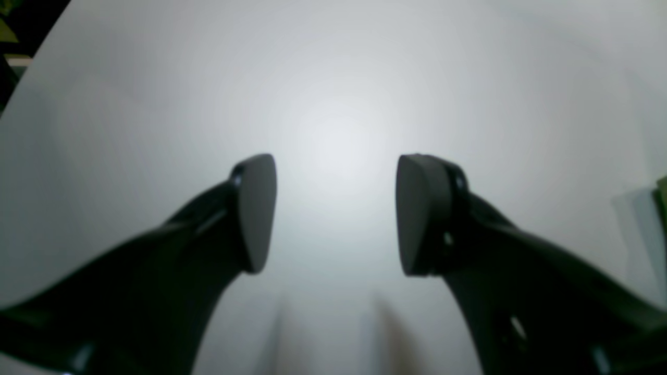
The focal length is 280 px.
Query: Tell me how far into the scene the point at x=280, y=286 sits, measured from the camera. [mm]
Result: 200 mm
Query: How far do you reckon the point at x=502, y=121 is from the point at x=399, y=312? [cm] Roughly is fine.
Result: 17 cm
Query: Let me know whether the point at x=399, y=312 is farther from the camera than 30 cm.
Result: no
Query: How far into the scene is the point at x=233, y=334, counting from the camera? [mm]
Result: 191 mm
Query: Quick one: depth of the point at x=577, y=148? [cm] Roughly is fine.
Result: 22 cm
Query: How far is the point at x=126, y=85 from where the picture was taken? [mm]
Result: 277 mm
